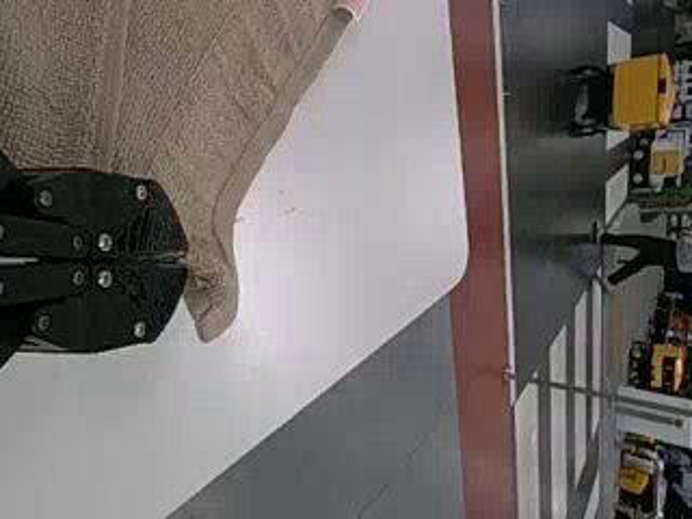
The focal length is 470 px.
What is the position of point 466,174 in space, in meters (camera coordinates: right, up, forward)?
(0.632, 0.450, 2.470)

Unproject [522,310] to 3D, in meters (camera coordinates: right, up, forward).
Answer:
(1.276, -0.367, 3.397)

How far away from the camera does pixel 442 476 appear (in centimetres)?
243.8

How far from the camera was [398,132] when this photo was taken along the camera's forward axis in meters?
0.410

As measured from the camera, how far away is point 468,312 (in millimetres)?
2608

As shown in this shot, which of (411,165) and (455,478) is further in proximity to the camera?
(455,478)

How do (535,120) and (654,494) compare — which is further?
(654,494)

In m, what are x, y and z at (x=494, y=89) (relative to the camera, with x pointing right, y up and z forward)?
(0.871, 0.999, 2.748)

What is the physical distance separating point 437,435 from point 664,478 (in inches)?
303.10

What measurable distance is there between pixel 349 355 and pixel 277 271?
4.02 inches

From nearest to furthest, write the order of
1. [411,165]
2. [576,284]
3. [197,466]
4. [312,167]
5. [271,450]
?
1. [197,466]
2. [312,167]
3. [411,165]
4. [271,450]
5. [576,284]

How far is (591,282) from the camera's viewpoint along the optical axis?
5.452 metres

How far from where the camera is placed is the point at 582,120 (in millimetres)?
4264

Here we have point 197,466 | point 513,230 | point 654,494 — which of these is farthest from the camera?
point 654,494

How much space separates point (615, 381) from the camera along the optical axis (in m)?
6.973

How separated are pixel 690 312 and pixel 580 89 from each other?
33.616 feet

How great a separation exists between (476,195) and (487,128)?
41.7 centimetres

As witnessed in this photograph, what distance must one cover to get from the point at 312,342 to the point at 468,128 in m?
2.362

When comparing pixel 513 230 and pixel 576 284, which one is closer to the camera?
pixel 513 230

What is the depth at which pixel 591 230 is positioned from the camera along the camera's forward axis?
5333 mm

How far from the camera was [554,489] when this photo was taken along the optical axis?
14.916ft

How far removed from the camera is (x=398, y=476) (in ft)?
6.801

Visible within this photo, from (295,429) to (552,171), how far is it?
10.807 feet
